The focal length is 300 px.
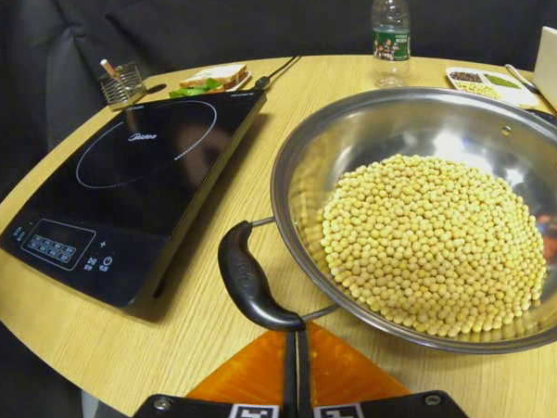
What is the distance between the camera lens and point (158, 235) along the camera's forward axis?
0.747ft

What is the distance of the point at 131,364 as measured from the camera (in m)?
0.193

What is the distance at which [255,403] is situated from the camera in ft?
0.261

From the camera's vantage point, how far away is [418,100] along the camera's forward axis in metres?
0.264

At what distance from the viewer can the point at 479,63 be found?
1.700 ft

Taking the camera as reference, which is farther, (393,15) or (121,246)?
(393,15)

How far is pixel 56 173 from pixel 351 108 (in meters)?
0.397

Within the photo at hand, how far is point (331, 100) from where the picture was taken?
44.1 centimetres

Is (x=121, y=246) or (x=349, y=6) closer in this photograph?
(x=121, y=246)

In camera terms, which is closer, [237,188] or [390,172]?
[390,172]

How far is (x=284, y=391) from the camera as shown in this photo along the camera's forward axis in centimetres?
8.7

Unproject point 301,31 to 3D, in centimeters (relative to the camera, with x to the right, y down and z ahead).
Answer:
(5.5, -51.9, 64.2)

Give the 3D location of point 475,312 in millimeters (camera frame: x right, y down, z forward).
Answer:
(135, 84, 162)

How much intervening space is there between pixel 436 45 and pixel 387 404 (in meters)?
0.827

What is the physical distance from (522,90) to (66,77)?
1.241 meters

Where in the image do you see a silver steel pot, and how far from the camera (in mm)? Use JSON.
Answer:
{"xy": [450, 134], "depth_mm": 269}

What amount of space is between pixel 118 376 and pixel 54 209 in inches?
8.80

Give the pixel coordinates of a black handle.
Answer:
[246, 277]

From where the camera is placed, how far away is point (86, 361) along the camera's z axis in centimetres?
19.5
